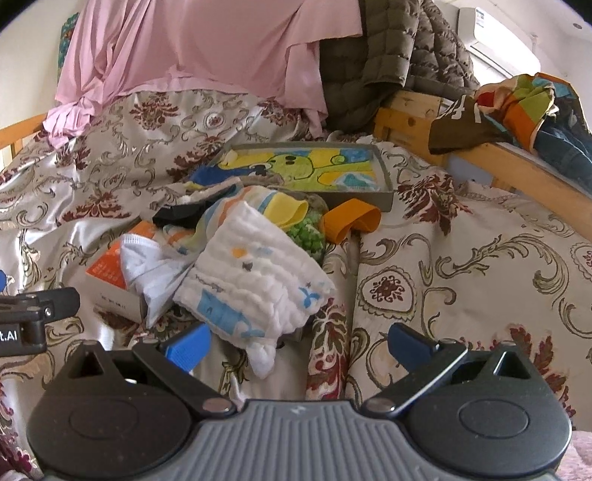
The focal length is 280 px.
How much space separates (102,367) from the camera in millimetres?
59

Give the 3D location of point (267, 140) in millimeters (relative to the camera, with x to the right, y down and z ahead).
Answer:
(-75, -264, 699)

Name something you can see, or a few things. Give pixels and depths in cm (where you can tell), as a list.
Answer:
- white quilted cloth (255, 282): 23.5 cm
- orange band (350, 218)
- wooden bed rail (528, 177): 34.1 cm
- air conditioner (498, 35)
- grey tray (388, 191): 45.0 cm
- yellow-green cartoon towel (303, 166): 60.1 cm

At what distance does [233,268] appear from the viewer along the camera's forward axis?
249mm

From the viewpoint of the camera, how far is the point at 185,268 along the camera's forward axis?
0.262 metres

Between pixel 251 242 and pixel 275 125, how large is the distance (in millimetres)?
573

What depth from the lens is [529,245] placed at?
236 mm

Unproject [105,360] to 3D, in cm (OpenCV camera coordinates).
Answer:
(-5.7, 3.5, 6.3)

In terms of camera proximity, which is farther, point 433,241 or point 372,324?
point 433,241

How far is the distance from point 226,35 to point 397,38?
681 millimetres

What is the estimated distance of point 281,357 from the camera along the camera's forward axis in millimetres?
224

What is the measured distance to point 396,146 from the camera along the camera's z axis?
599mm

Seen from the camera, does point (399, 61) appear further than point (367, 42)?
No

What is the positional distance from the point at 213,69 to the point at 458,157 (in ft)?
3.084

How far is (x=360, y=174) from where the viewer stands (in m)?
0.461

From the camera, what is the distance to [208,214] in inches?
12.65

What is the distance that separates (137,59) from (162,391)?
1.237 metres

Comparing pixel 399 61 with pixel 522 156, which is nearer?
pixel 522 156
